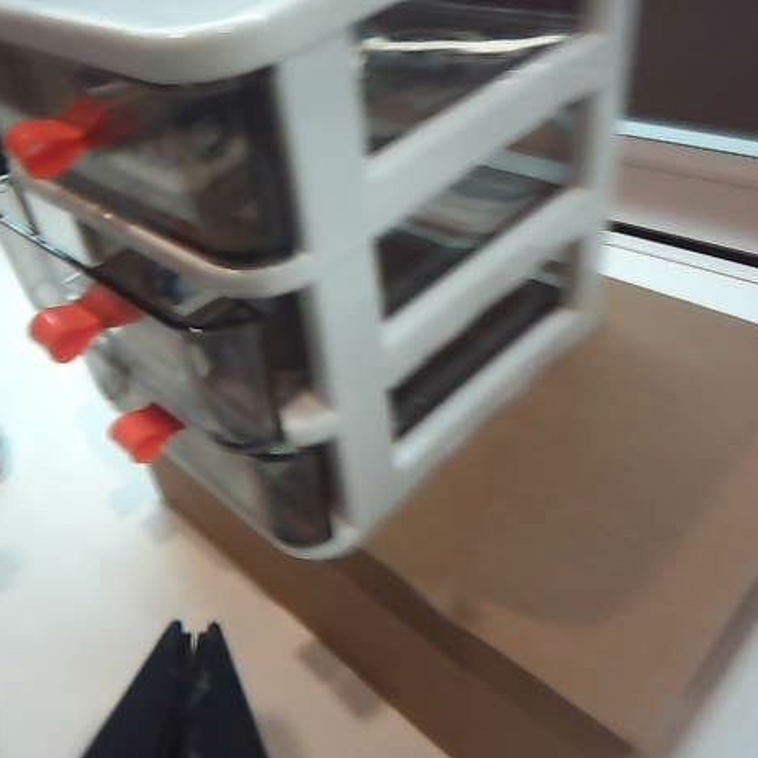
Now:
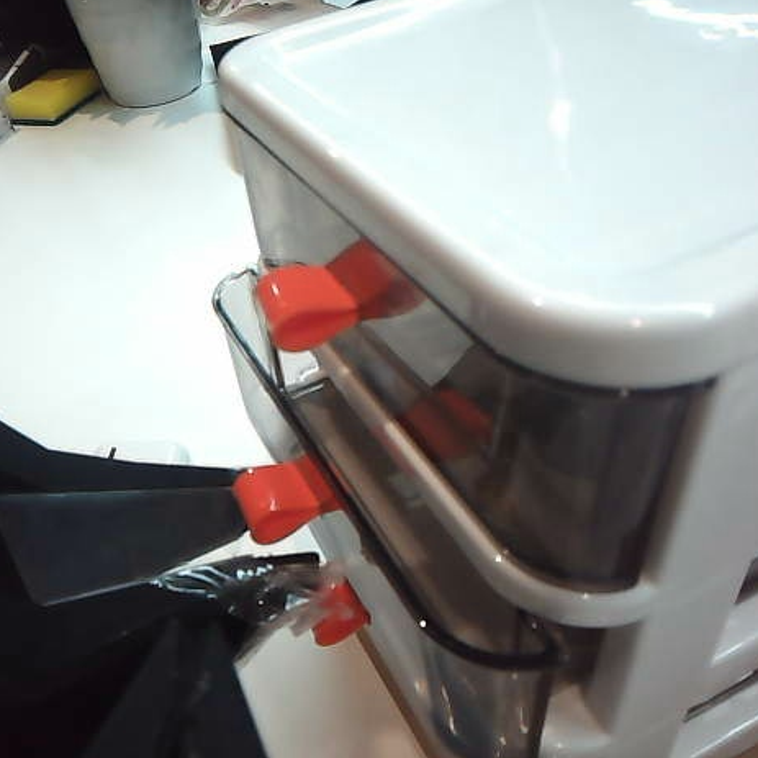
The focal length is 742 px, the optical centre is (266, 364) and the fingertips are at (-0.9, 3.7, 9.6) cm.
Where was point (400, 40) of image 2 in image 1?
out of view
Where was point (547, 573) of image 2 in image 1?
[243, 262]
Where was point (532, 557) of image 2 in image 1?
[230, 252]
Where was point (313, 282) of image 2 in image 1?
[50, 127]
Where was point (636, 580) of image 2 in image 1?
[296, 249]
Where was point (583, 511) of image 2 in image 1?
[244, 190]
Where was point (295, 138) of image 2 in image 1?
[7, 17]
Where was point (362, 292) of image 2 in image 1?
[86, 121]
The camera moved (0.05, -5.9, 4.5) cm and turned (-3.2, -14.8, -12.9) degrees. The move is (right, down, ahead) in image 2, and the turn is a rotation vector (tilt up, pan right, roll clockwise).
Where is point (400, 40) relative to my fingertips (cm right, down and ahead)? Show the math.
In image 1: out of view, so can't triangulate
Depth by eye ≈ 15.9 cm
Right of the camera = (x - centre x) · depth / focal length = (400 - 266) · 15.9 / 742 = 2.9 cm
Down from the camera = (y - centre y) · depth / focal length = (40 - 364) · 15.9 / 742 = -6.9 cm
Offset = (right, down, depth) - fingertips = (2.9, -6.9, 15.9) - (-0.9, 3.7, 9.6) = (3.8, -10.6, 6.3) cm
Would closing now pinch that exact spot? no
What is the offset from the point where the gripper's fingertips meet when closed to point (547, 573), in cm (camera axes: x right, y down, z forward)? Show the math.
In image 1: (243, 262)
Lens distortion: small
With the camera's turn undone = (243, 262) rotated by (3.2, 14.8, 12.9) degrees = (466, 235)
Parallax in y = 235 - 573 = -338 px
Pixels from centre = 235 - 364 = -129 px
Depth = (focal length · move down - pixels from centre · move ahead) / parallax = (742 · (-5.9) - (-129) · 4.5) / (-338) = (-4377.8 - (-580.5)) / (-338) = -3797.3 / (-338) = 11.2 cm
Right of the camera = (x - centre x) · depth / focal length = (547 - 266) · 11.2 / 742 = 4.2 cm
Down from the camera = (y - centre y) · depth / focal length = (573 - 364) · 11.2 / 742 = 3.2 cm
Offset = (right, down, depth) - fingertips = (4.2, 3.2, 11.2) - (-0.9, 3.7, 9.6) = (5.1, -0.5, 1.6) cm
Would closing now pinch that exact spot? no
